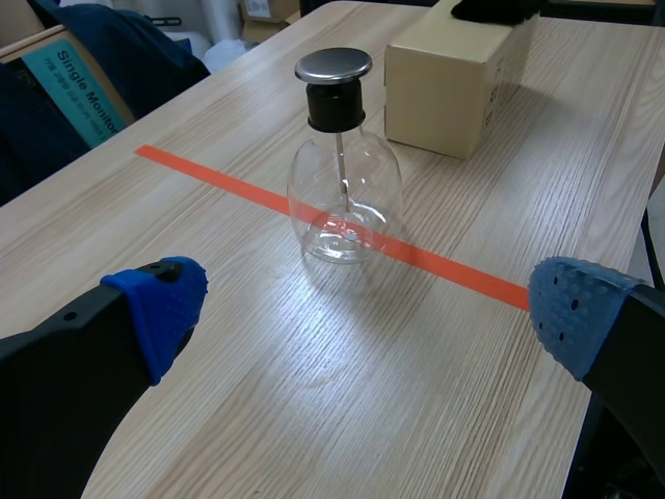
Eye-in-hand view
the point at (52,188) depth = 47.8 cm
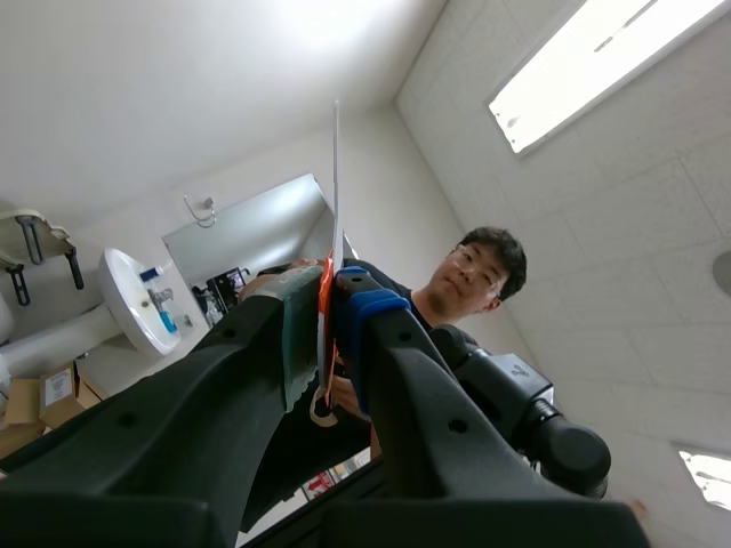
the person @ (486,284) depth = 91.1 cm
